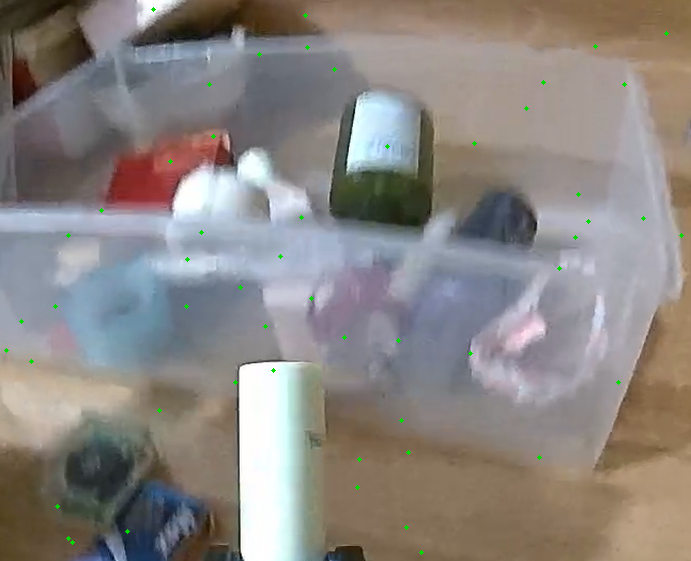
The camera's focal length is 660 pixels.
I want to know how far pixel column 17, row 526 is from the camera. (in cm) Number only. 18.1
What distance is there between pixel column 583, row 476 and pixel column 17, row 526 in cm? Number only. 17.8
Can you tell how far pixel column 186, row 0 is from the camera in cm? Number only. 34.4
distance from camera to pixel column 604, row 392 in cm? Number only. 16.1
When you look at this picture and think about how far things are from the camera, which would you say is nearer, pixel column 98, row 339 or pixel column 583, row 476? pixel column 583, row 476
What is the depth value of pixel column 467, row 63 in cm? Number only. 27.4
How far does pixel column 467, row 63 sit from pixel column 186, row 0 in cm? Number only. 16.8
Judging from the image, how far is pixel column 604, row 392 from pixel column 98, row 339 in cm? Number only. 16.5
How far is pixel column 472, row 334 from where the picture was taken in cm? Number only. 16.4
